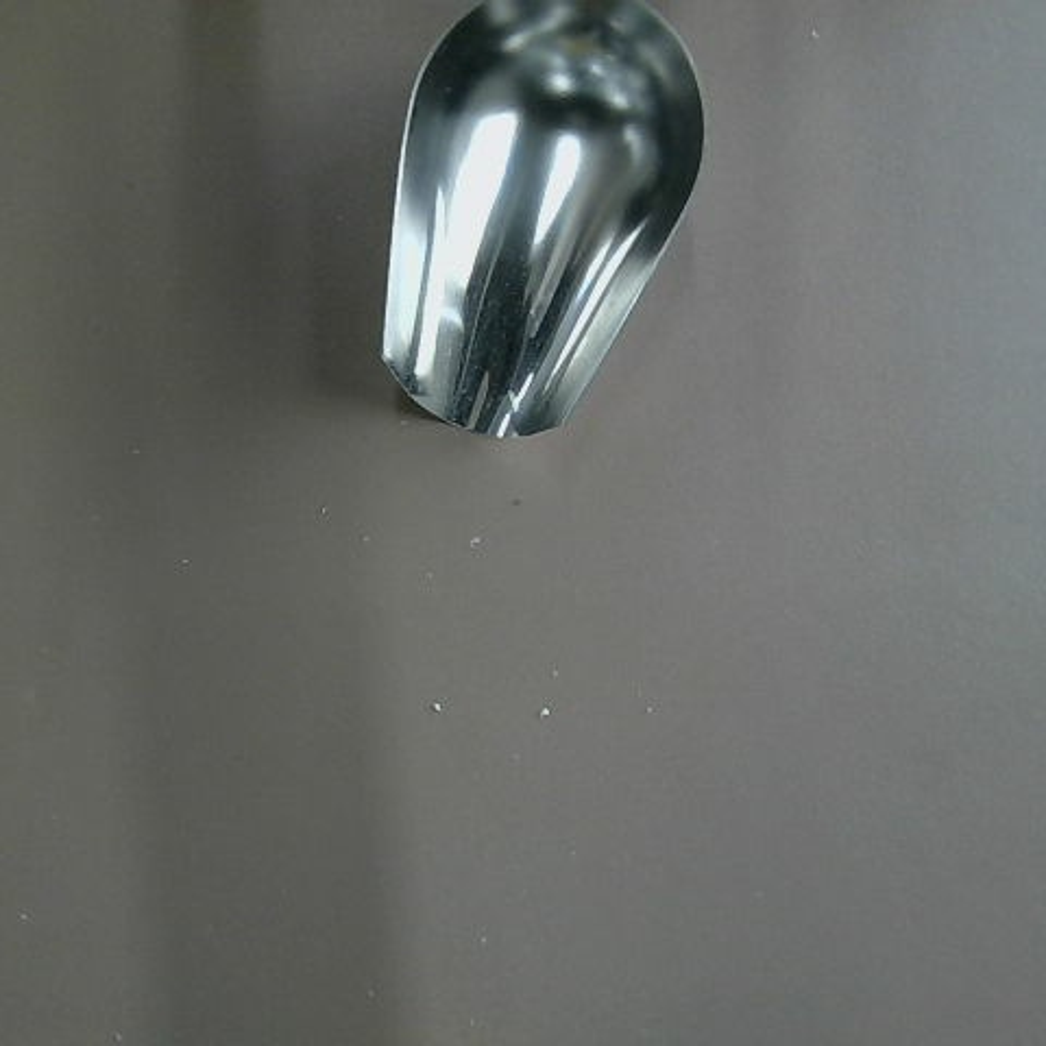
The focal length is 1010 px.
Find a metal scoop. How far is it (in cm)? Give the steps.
Position in the image: (556, 118)
Edge pixels: (396, 199), (671, 230)
Size in pixels = √((671 - 396)² + (230 - 199)²) = 277 px
Actual size ≈ 9.1 cm
Distance from the camera = focal length · actual size / size in pixels = 1010 · 9.1 / 277 = 33.2 cm
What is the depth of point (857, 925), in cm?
36.7
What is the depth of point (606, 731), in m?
0.37
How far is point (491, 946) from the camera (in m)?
0.37
